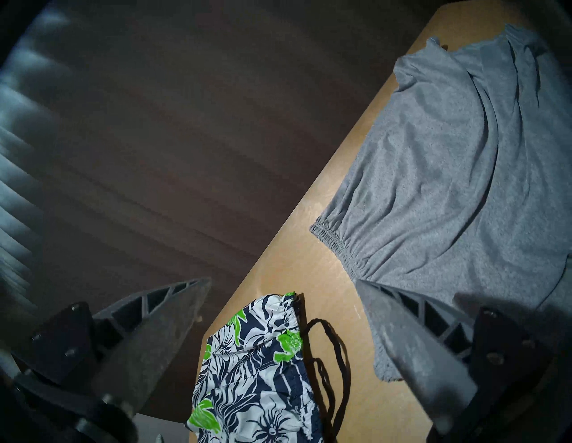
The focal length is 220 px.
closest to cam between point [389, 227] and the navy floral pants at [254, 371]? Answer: Point [389, 227]
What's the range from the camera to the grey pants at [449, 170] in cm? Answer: About 20.4 cm
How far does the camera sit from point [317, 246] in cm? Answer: About 37.6 cm
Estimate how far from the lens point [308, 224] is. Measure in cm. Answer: About 43.9 cm
